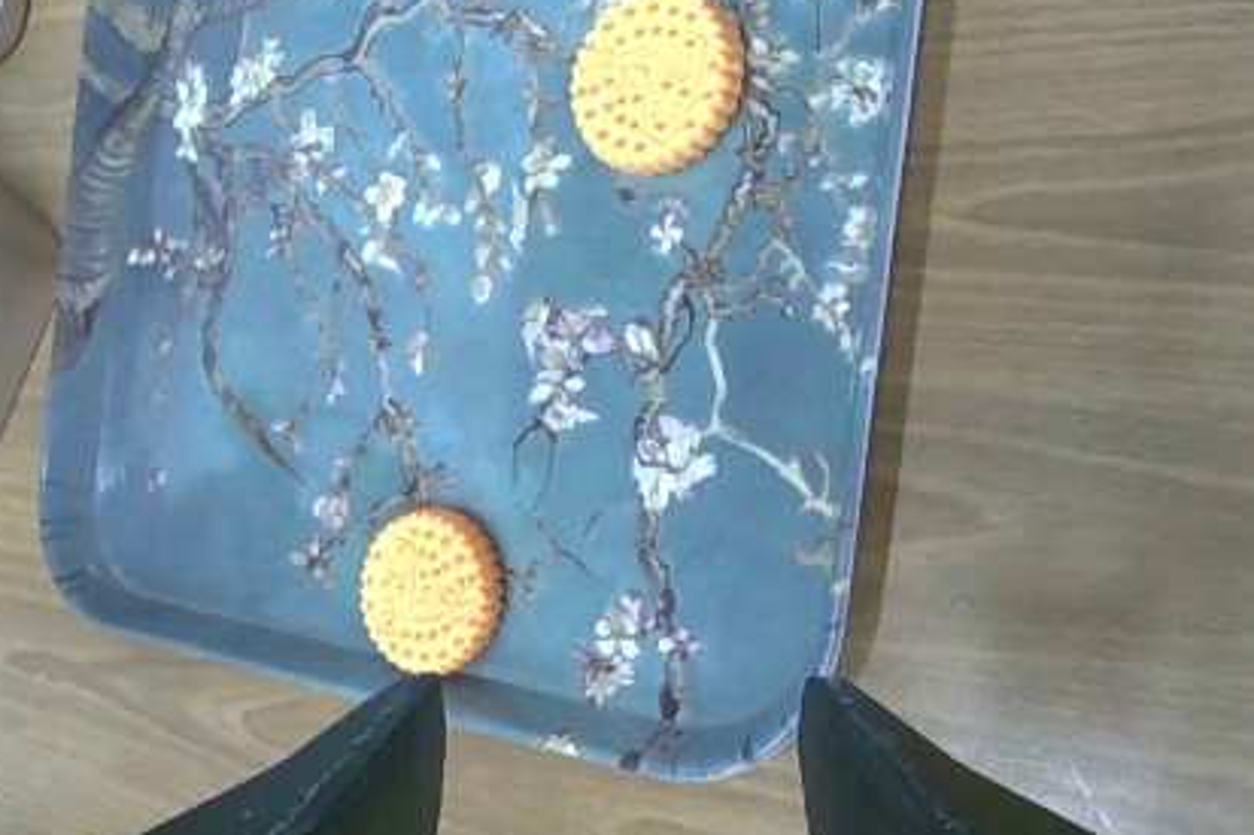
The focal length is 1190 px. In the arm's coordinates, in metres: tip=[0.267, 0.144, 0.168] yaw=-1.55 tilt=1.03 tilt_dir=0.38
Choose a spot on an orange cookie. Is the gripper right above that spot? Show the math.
Orange cookie: pixel (432, 578)
Spot straight below the gripper: (955, 618)
Gap right in the picture ≈ -0.144 m
Gap up in the picture ≈ 0.010 m
Picture right, in the arm's axes = (cos(yaw), sin(yaw)) = (cos(-1.55), sin(-1.55)) = (0.021, -1.000)
Picture up, in the arm's axes = (-sin(yaw), cos(yaw)) = (1.000, 0.021)
Move = gap right × picture right + gap up × picture up = -0.144 × (0.021, -1.000) + 0.010 × (1.000, 0.021) = (0.007, 0.144) m
Goal = tip + move = (0.267, 0.144) + (0.007, 0.144) = (0.274, 0.288) m
Length of the move = √(0.007² + 0.144²) = 0.144 m
Lined up (within 0.02 m)? 0.144 ≥ 0.02, so no
